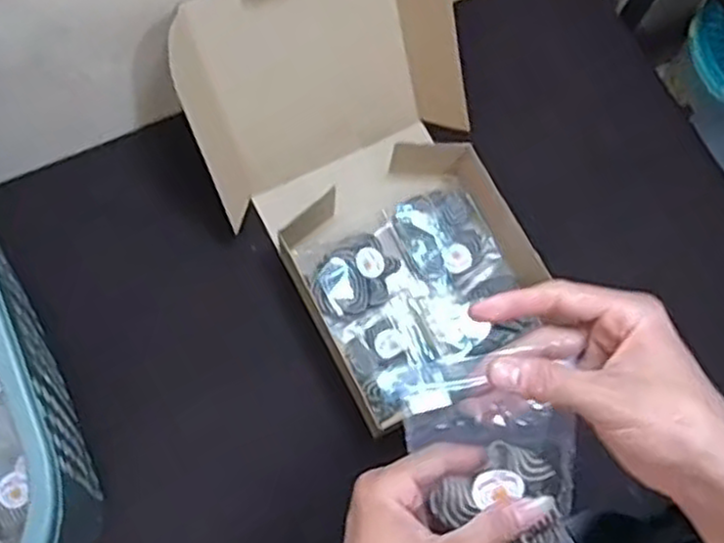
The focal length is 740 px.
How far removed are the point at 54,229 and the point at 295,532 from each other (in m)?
0.384

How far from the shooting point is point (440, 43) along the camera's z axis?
0.740 metres

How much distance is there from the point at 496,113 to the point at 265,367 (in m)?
0.360

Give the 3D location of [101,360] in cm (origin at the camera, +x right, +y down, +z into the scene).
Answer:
(-25.5, 8.7, 71.2)

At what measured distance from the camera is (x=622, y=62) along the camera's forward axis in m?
0.833

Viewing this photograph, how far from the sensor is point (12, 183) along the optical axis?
2.307 ft

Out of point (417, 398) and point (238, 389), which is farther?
point (238, 389)

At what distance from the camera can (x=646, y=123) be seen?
32.01 inches

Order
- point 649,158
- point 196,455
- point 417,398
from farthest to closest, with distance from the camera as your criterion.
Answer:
point 649,158
point 196,455
point 417,398

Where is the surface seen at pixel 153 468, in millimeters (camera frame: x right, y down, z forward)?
(-200, 188, 695)

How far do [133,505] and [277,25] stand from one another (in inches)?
19.24

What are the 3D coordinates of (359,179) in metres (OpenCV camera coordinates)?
(-0.003, -0.098, 0.798)

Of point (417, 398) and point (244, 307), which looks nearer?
point (417, 398)

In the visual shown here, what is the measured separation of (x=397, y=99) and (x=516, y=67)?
126mm

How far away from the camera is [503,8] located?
0.789 meters

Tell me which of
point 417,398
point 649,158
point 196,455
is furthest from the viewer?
point 649,158

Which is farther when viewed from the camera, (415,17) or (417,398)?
(415,17)

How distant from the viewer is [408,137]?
32.65 inches

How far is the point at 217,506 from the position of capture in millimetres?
710

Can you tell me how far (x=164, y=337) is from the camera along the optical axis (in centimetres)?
75.4

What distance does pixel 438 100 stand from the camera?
0.783 metres

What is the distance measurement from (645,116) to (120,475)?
650 mm

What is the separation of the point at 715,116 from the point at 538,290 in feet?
2.544
